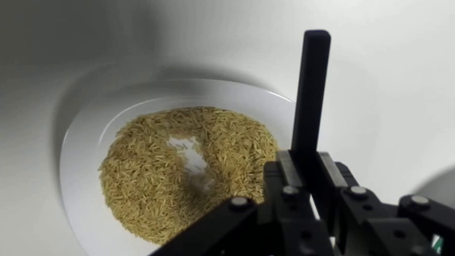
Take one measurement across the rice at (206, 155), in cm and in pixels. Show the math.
Physical span ≈ 15.4 cm
Opposite edges: (104, 200), (268, 129)
Span in pixels = √((268 - 104)² + (200 - 129)²) = 179 px
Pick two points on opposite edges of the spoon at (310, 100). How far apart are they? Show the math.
Physical span ≈ 1.1 cm
Opposite edges: (297, 99), (322, 102)
Span in pixels = √((322 - 297)² + (102 - 99)²) = 25 px
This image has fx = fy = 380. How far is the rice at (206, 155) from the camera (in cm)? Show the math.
Depth = focal length × physical span / span in pixels = 380 × 15.4 / 179 = 32.7 cm
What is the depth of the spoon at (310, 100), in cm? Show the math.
Depth = focal length × physical span / span in pixels = 380 × 1.1 / 25 = 16.7 cm
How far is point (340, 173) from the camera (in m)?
0.15
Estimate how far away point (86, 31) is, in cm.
27.5
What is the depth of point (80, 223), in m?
0.33
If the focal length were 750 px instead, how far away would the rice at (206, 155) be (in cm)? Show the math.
Depth = focal length × physical span / span in pixels = 750 × 15.4 / 179 = 64.5 cm
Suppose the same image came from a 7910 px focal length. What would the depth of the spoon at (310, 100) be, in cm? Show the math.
Depth = focal length × physical span / span in pixels = 7910 × 1.1 / 25 = 348.0 cm
